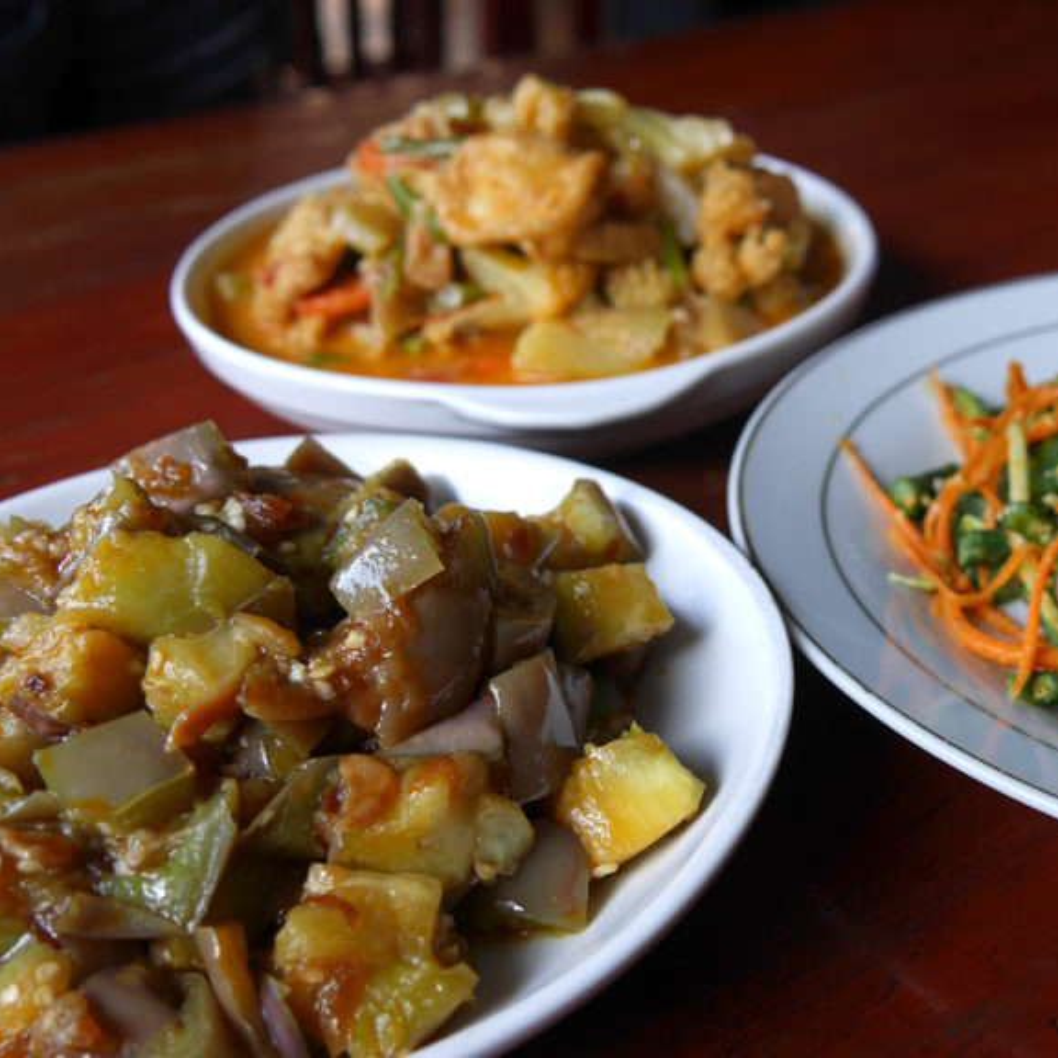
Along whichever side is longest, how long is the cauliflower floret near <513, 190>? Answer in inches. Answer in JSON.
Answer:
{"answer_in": 2.0}
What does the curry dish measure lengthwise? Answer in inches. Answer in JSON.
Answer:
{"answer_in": 6.7}
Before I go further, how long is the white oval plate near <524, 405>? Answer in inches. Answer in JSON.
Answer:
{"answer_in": 6.8}
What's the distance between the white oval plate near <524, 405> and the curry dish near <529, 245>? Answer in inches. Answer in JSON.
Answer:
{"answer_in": 2.5}
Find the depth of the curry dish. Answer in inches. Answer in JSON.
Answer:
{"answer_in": 19.0}
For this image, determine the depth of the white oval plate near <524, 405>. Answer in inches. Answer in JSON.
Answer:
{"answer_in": 17.3}
